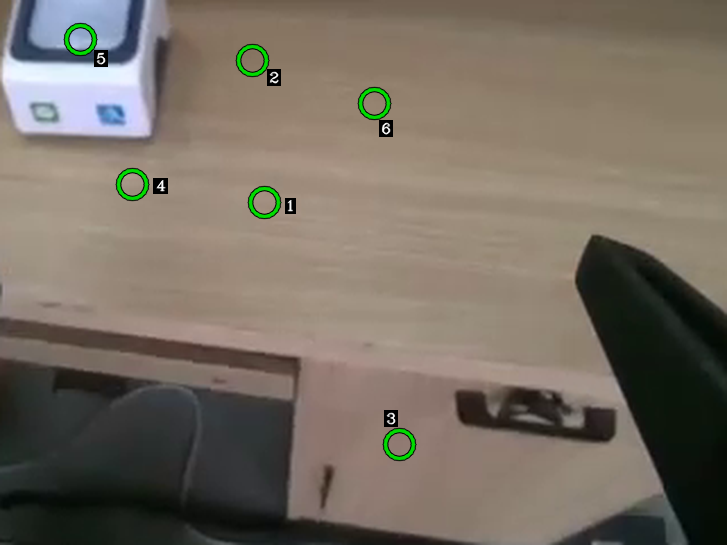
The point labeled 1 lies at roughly 481mm from the camera.
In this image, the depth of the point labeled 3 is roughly 655mm.
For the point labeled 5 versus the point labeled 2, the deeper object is the point labeled 2.
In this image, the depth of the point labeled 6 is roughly 532mm.
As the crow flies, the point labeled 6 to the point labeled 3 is 295mm.
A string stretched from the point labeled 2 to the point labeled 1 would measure 127mm.
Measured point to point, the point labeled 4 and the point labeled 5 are 97mm apart.
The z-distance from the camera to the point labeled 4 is 476mm.
